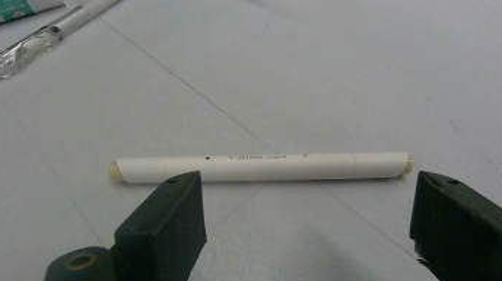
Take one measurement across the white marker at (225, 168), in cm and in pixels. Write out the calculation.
Real size ≈ 14.9 cm
Edge pixels: (110, 171), (412, 164)
Apparent size = √((412 - 110)² + (171 - 164)²) = 302 px
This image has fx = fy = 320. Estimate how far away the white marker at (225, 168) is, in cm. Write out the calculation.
Depth = focal length × real size / apparent size = 320 × 14.9 / 302 = 15.8 cm
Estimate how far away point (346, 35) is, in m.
0.24
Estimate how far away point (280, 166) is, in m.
0.15
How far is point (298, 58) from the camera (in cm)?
22.2
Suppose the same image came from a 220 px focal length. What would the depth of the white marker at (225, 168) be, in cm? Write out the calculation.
Depth = focal length × real size / apparent size = 220 × 14.9 / 302 = 10.9 cm
